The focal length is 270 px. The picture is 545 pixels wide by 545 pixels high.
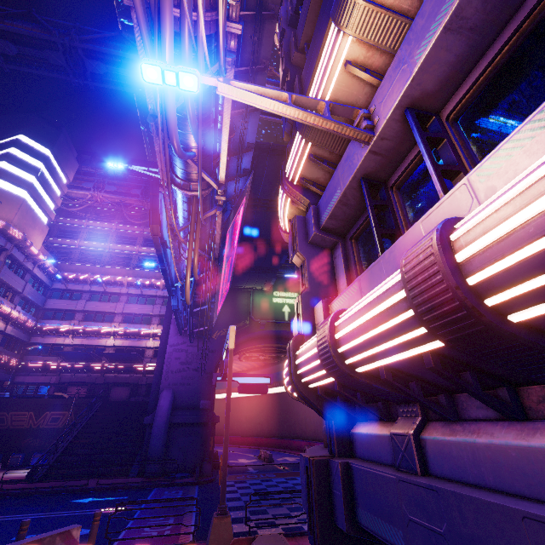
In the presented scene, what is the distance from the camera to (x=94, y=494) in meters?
16.3

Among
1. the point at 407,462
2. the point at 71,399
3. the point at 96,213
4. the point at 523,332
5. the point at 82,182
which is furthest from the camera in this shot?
the point at 96,213

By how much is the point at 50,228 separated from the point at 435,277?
213ft

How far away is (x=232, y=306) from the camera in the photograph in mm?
29141

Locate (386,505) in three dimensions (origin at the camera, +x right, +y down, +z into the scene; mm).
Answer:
(1239, 2539, 2971)

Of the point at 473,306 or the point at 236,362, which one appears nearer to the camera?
the point at 473,306

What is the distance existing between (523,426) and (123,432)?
31516mm

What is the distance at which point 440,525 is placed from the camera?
7.52ft

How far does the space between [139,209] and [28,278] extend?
2277cm

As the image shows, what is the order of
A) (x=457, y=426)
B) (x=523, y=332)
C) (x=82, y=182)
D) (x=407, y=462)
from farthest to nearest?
(x=82, y=182) → (x=407, y=462) → (x=457, y=426) → (x=523, y=332)

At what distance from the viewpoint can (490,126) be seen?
2.94m

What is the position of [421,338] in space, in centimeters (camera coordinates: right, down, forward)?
(117, 52, 214)

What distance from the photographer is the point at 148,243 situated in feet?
176

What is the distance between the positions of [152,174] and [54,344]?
33512mm

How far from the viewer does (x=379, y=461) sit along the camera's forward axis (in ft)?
11.8

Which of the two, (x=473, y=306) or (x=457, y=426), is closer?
(x=473, y=306)

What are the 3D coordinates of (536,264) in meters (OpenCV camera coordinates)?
(1.29, -0.04, 1.33)

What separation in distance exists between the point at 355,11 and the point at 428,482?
5.85 meters

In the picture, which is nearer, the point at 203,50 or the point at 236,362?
the point at 203,50

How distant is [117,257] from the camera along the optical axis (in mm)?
51031

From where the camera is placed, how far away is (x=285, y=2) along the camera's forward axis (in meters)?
12.2

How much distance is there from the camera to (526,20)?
2549 millimetres

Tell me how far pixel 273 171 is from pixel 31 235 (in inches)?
1427
